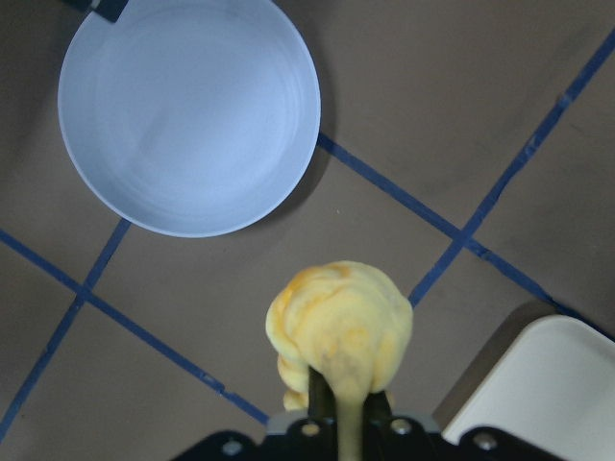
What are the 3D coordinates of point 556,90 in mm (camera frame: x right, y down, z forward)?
(190, -107, 345)

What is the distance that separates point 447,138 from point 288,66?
0.140 metres

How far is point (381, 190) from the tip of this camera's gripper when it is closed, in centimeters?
23.5

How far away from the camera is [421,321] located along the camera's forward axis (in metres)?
0.385

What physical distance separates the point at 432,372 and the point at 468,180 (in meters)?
0.170

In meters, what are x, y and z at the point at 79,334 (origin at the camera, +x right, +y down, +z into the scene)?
(-0.222, 0.102, 0.420)

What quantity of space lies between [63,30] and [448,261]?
38.4cm

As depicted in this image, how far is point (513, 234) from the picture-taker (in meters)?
0.366

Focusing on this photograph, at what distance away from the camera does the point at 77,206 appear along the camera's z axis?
40.2 cm

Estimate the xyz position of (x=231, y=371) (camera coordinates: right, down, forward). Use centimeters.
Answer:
(-7.6, 13.3, 41.0)

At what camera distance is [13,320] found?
425 mm

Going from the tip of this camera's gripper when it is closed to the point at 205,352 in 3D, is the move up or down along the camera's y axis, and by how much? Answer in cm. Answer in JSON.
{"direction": "down", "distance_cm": 5.6}

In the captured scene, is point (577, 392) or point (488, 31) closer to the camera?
point (488, 31)

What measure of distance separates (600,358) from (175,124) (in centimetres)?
41.2

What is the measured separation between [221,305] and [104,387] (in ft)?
0.480

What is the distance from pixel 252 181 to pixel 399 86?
14.3 cm

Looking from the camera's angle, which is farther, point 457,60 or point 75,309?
point 75,309

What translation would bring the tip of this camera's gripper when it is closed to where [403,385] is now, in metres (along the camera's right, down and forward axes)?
(0.069, 0.081, 0.236)

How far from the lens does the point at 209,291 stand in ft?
1.316

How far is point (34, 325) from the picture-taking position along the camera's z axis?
423 mm

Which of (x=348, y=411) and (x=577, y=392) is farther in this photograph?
(x=577, y=392)

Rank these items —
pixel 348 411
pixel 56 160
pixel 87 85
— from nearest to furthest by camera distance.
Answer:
1. pixel 348 411
2. pixel 87 85
3. pixel 56 160

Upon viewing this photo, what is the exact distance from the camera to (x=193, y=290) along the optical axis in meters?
0.402

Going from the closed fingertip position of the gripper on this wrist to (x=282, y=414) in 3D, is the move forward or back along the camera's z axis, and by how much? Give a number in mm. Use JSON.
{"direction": "back", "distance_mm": 39}

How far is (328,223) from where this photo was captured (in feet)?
1.250

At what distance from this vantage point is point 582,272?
36.5cm

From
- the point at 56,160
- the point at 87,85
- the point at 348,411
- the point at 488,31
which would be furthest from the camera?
the point at 56,160
